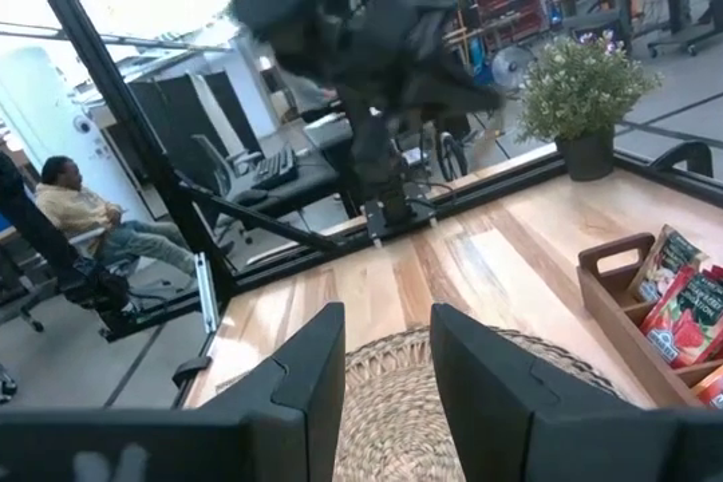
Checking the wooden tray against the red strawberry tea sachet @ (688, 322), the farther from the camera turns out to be the wooden tray.
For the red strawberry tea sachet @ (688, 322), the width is 57 millimeters.
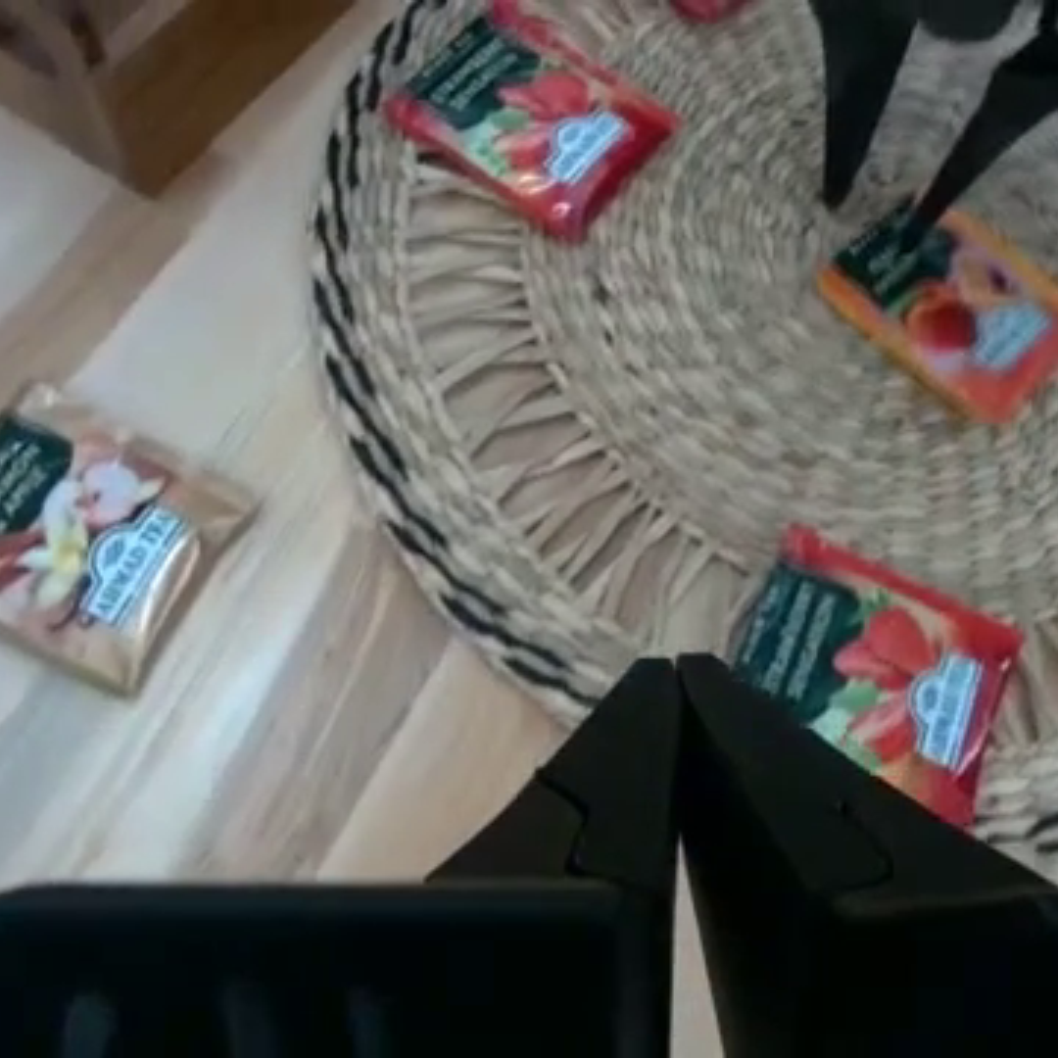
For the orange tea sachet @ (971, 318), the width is 75 millimeters.
